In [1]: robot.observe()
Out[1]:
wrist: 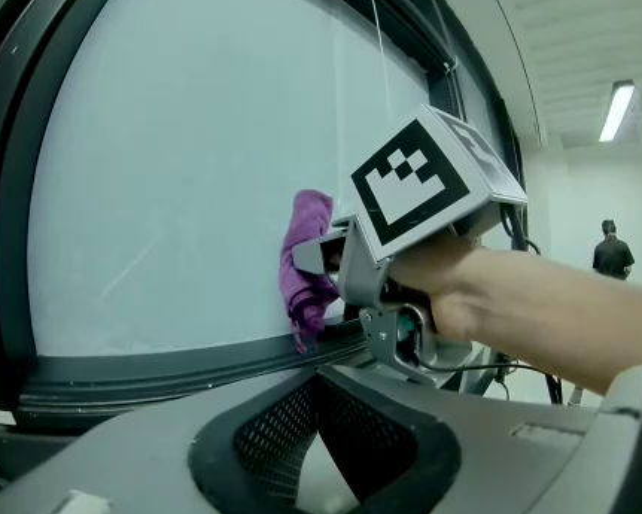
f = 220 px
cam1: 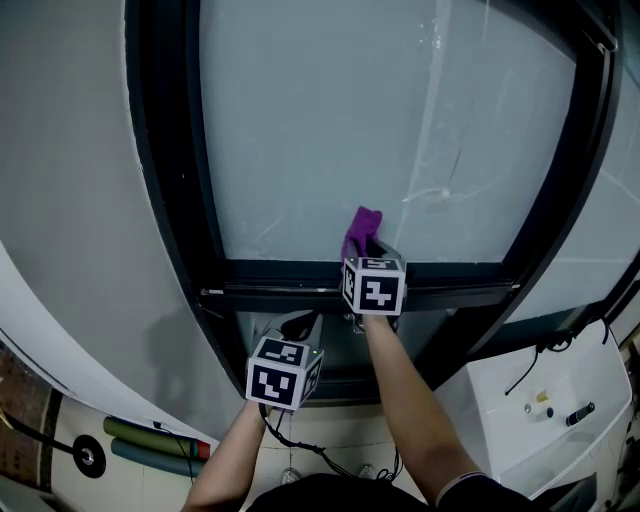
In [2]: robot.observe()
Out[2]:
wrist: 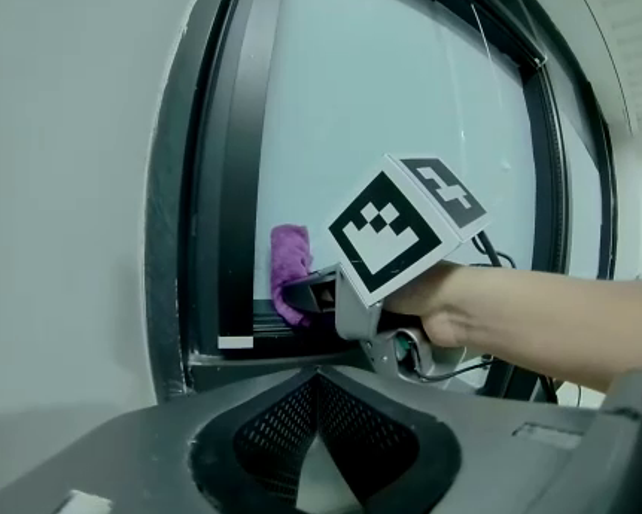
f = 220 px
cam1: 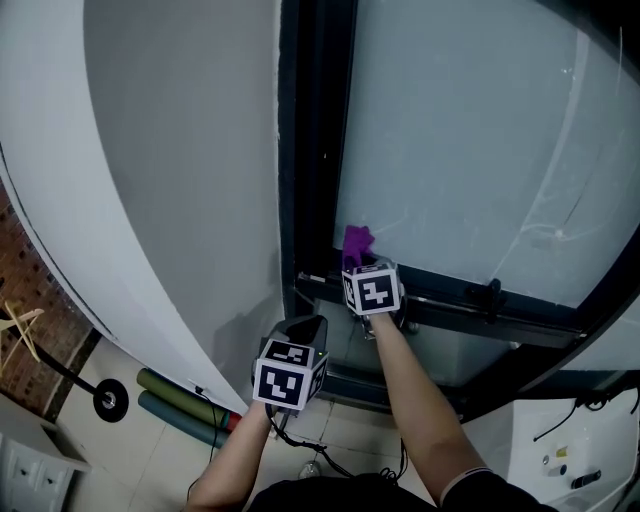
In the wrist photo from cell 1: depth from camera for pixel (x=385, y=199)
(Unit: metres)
0.117 metres
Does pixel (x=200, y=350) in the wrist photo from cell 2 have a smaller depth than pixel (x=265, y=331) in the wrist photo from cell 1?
Yes
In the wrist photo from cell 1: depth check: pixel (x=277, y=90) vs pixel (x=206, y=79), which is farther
Pixel (x=277, y=90)
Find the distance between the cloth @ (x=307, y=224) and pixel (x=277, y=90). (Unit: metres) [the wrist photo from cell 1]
0.218 metres
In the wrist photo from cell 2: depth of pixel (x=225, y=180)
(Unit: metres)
0.179 metres
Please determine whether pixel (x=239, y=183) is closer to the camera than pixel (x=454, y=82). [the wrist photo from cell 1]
Yes
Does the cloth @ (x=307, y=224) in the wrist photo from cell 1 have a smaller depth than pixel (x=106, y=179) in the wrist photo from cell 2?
No
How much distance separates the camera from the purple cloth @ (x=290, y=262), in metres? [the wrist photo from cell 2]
0.251 metres
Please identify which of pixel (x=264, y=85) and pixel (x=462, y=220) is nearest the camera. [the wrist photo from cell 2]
Pixel (x=462, y=220)
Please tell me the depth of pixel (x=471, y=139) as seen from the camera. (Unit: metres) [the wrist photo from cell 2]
0.402 metres
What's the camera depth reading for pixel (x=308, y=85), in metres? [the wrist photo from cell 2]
0.280 metres
